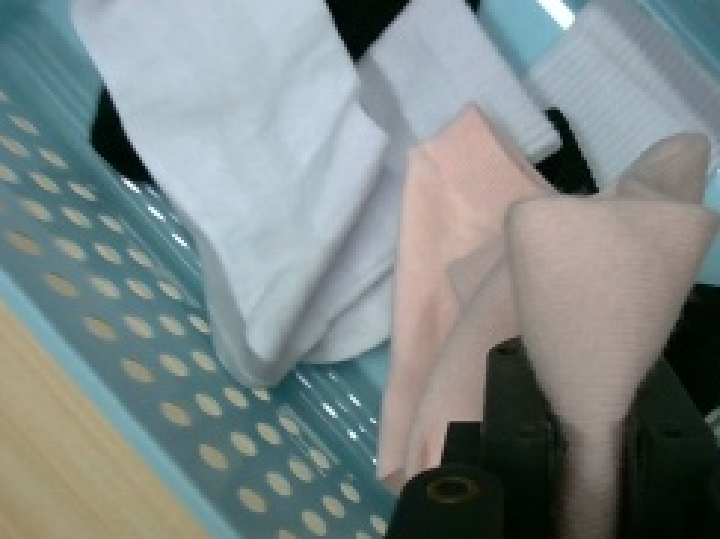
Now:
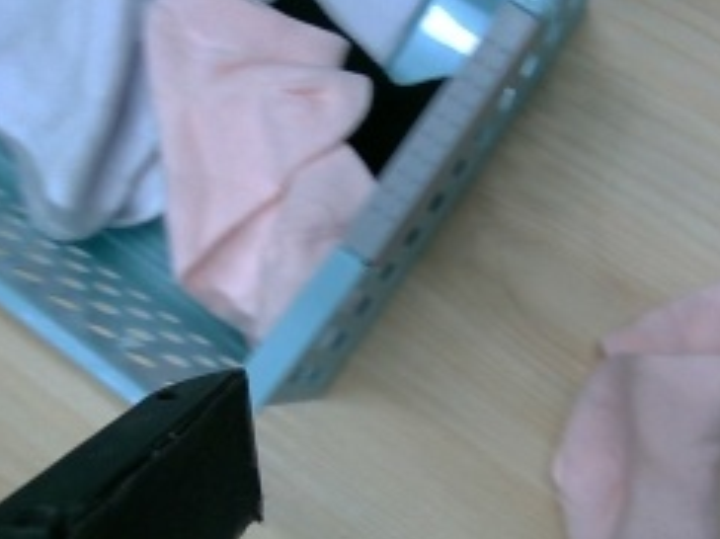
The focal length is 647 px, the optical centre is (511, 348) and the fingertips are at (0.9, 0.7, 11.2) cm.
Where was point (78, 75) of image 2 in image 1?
[304, 201]
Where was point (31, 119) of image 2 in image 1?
[228, 217]
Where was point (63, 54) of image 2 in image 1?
[286, 159]
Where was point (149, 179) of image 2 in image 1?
[351, 316]
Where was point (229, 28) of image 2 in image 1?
[499, 202]
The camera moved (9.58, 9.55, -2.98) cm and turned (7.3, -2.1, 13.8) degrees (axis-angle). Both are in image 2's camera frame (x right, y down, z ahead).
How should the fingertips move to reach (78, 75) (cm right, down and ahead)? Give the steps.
Same point in image 1: (304, 201)
Lens distortion: small
Corrected for the turn = (304, 201) rotated by (-7.3, 2.1, -13.8) degrees = (314, 335)
Disparity in y = 335 - 75 = 260 px
Pixels from centre = 335 - 348 = -13 px
Depth = (focal length * move down - pixels from centre * move ahead) / disparity = (647 * 9.55 - (-13) * (-2.98)) / 260 = (6178.85 - 38.74) / 260 = 6140.11 / 260 = 23.6 cm
Right of the camera ~ -16.0 cm
Down from the camera ~ -10.1 cm
Offset = (right, down, depth) - fingertips = (-16.0, -10.1, 23.6) - (0.9, 0.7, 11.2) = (-16.9, -10.8, 12.4) cm
If I closed now, would that point be between the fingertips? no
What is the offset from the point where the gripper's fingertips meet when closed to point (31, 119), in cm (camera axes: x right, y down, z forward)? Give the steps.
Same point in image 1: (228, 217)
Lens distortion: small
Corrected for the turn = (228, 217) rotated by (-7.3, 2.1, -13.8) degrees = (246, 368)
Disparity in y = 368 - 119 = 249 px
Pixels from centre = 368 - 348 = 20 px
Depth = (focal length * move down - pixels from centre * move ahead) / disparity = (647 * 9.55 - 20 * (-2.98)) / 249 = (6178.85 - (-59.6)) / 249 = 6238.45 / 249 = 25.1 cm
Right of the camera ~ -18.9 cm
Down from the camera ~ -9.0 cm
Offset = (right, down, depth) - fingertips = (-18.9, -9.0, 25.1) - (0.9, 0.7, 11.2) = (-19.8, -9.7, 13.9) cm
If I closed now, would that point be between the fingertips? no
